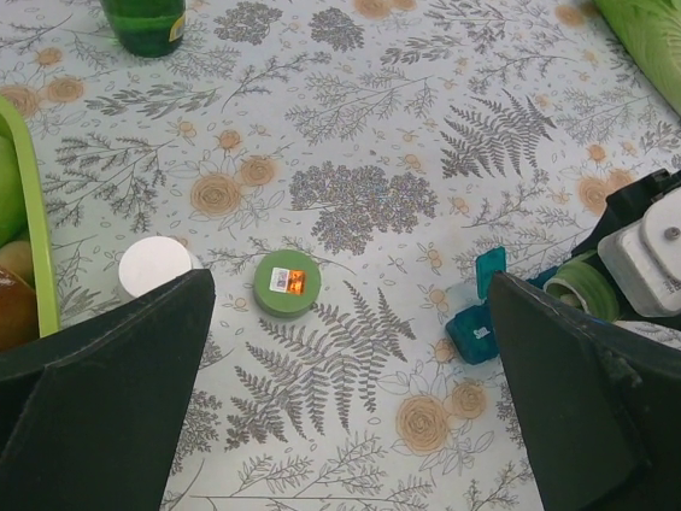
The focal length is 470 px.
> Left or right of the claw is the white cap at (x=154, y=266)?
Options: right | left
left
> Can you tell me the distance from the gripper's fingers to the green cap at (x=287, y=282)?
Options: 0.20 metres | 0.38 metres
0.20 metres
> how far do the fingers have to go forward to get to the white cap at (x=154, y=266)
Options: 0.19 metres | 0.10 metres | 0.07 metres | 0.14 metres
0.07 metres
